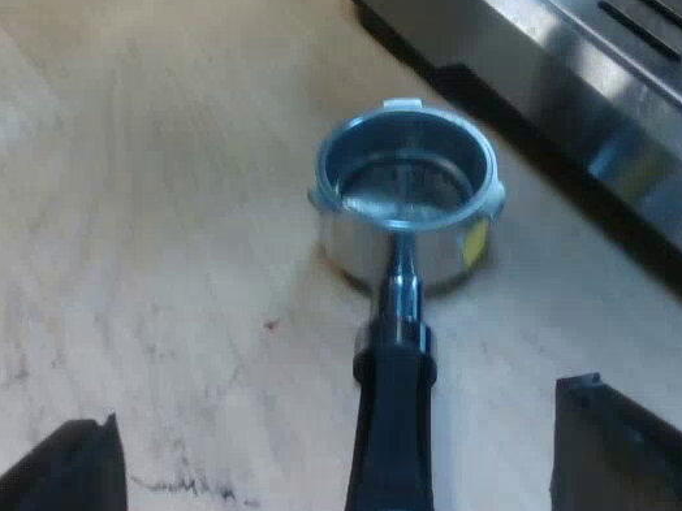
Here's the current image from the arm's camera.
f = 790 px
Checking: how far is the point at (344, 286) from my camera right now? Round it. 28 centimeters.
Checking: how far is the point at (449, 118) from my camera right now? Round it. 27 centimeters.
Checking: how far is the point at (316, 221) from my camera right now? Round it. 30 centimeters.
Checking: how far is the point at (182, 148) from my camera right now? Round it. 32 centimeters.
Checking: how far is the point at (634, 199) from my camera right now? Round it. 27 centimeters.
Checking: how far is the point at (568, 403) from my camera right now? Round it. 11 centimeters.
